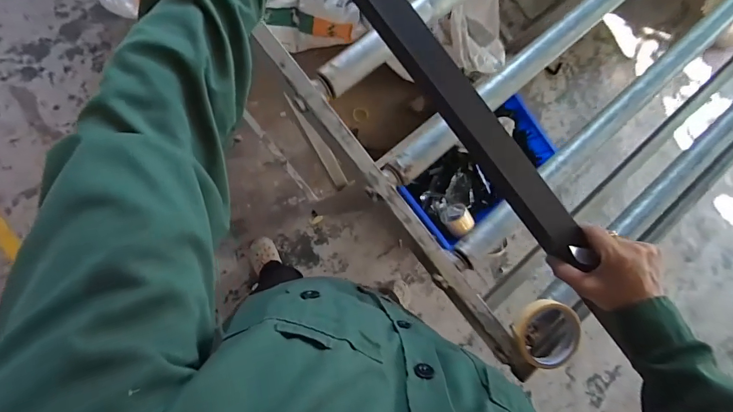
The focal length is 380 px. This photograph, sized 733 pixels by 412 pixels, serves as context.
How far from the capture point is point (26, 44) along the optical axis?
126.2cm

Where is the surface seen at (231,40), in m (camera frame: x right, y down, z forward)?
(-0.112, -0.136, 0.313)

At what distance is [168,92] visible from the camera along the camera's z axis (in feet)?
0.866

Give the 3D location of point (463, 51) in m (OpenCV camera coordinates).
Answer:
(0.289, -0.462, 1.150)

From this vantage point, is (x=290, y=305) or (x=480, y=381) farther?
(x=480, y=381)

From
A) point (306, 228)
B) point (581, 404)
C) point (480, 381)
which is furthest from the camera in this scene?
point (581, 404)

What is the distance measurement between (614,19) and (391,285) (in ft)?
4.927

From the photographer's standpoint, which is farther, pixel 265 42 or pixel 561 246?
pixel 265 42

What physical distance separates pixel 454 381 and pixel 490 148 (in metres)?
0.251

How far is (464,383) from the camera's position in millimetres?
286

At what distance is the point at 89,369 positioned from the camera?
0.467 ft

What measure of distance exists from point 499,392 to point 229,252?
4.007ft

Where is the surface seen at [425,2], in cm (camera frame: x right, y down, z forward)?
(8.0, -27.9, 52.9)

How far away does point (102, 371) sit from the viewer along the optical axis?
144 millimetres

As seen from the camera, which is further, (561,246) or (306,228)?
(306,228)

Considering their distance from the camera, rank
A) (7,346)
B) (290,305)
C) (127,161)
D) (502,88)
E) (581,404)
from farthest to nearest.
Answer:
(581,404)
(502,88)
(290,305)
(127,161)
(7,346)

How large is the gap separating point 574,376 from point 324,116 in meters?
1.698

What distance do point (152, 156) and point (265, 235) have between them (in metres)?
1.201

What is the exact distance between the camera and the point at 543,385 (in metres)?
1.663

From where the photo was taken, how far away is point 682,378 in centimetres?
36.1

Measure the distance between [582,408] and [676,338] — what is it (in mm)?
1582

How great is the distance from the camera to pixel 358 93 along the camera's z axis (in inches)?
54.34

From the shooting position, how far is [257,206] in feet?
4.563
